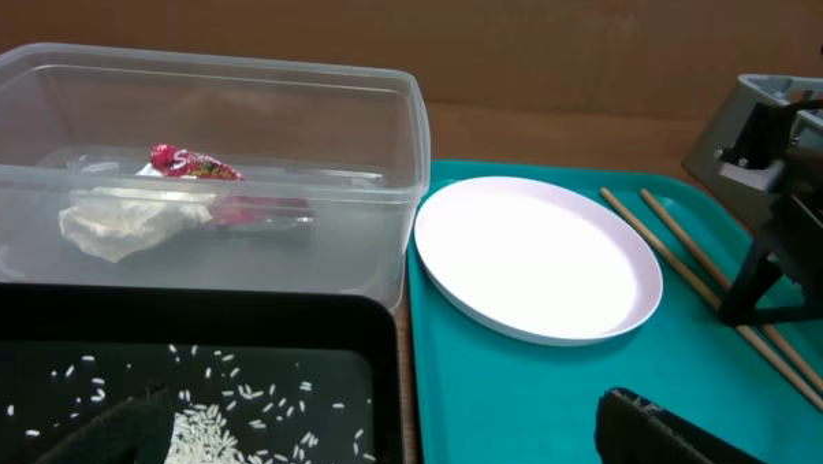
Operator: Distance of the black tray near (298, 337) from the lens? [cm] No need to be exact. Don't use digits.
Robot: Twenty-seven centimetres.
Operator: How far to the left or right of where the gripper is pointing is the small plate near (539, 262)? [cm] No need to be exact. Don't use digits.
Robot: Right by twelve centimetres.
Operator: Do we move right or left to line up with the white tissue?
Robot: Left.
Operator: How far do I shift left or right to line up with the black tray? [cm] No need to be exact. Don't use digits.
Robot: Left by five centimetres.
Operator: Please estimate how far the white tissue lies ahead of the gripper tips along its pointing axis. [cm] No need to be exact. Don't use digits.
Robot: Seventeen centimetres.
